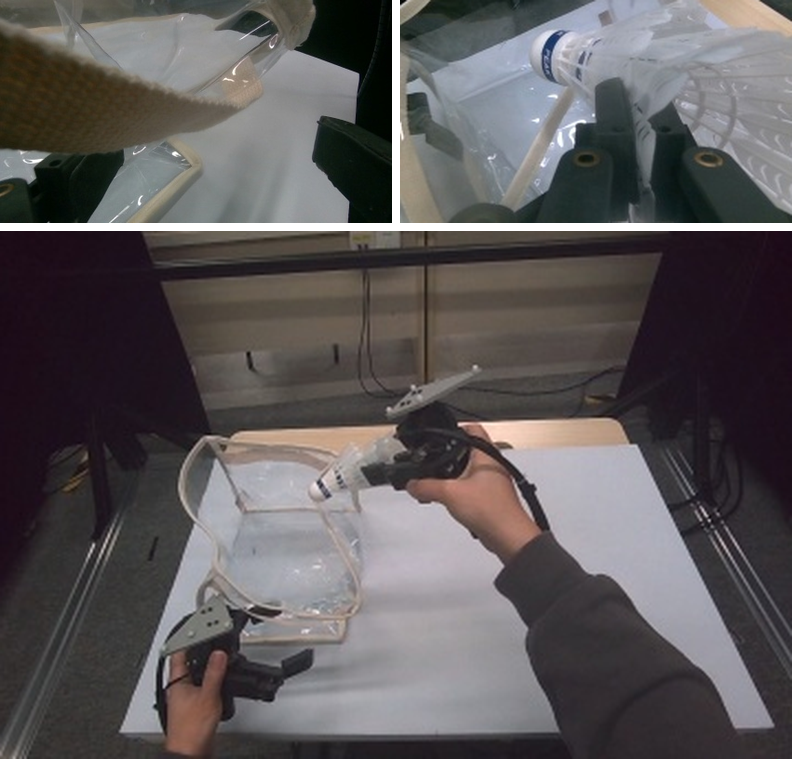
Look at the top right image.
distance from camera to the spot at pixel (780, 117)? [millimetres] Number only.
146
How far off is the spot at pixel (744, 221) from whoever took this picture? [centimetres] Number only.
5.3
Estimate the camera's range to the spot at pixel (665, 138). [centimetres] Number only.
7.6
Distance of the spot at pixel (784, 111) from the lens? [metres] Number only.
0.145
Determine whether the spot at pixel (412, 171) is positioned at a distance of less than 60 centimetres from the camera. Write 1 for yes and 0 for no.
1
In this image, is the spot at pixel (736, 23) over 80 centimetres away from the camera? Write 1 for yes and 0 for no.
0
